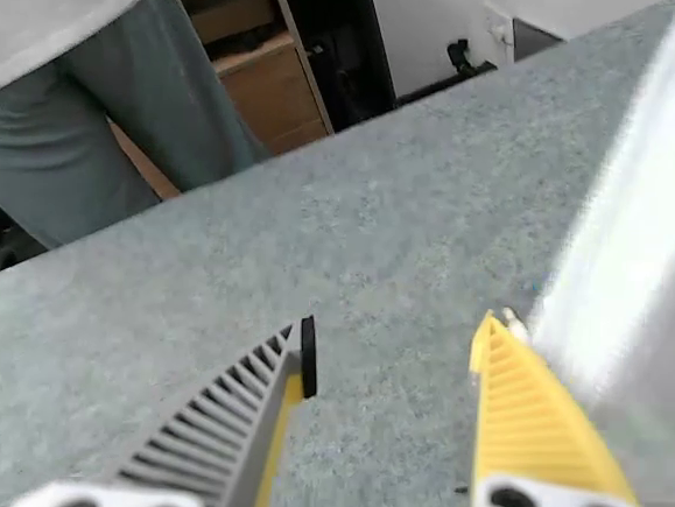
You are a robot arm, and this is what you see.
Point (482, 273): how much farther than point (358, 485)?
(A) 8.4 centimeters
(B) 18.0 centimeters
(A) 8.4 centimeters
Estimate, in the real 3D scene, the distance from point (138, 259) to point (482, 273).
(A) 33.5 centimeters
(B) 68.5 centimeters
(A) 33.5 centimeters
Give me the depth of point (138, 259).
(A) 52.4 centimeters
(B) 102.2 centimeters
(A) 52.4 centimeters
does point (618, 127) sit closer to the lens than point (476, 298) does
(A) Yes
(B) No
(B) No
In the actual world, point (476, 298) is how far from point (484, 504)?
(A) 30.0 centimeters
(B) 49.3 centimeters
(A) 30.0 centimeters
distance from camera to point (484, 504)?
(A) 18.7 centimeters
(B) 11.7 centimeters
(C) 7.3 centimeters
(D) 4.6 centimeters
(C) 7.3 centimeters
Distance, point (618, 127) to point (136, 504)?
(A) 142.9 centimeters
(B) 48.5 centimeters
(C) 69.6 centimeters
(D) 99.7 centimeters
(B) 48.5 centimeters
